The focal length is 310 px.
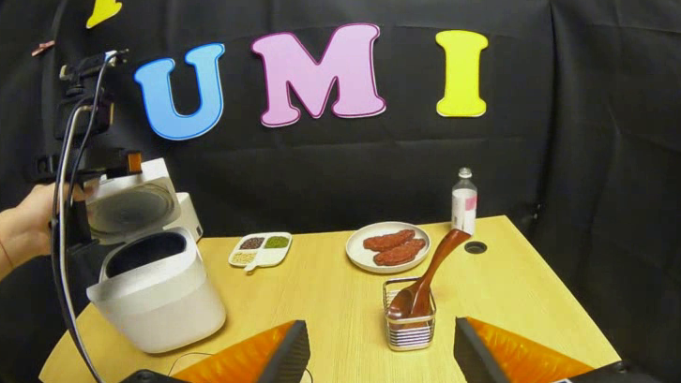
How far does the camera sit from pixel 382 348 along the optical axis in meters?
0.414

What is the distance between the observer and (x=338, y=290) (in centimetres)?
57.9

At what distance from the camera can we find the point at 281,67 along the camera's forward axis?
756 mm

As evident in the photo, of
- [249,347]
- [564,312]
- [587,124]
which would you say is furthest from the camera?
[587,124]

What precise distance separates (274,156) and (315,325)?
55.7 cm

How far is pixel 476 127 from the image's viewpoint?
2.641 feet

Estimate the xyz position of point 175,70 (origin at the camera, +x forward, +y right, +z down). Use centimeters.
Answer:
(73.7, -51.0, -40.7)

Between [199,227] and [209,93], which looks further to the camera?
[199,227]

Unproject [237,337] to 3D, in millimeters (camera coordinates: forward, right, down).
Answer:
(468, -198, 300)

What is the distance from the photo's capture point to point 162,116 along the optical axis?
77.5cm

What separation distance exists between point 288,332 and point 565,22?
1.118 m

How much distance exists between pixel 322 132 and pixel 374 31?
35.8cm

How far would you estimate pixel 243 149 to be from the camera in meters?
0.854

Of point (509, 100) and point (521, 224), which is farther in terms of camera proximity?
point (521, 224)

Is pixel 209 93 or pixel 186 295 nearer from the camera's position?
pixel 186 295

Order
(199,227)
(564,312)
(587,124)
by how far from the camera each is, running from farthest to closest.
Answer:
(199,227)
(587,124)
(564,312)

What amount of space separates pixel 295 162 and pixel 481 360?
2.686ft

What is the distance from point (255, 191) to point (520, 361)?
894mm

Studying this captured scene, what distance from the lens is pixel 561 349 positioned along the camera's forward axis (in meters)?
0.306

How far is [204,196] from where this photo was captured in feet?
3.002

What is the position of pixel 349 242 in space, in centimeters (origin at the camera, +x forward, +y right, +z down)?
(71.6, 2.0, 13.9)

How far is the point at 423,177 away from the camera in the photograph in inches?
34.27

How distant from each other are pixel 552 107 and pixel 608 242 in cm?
52.8
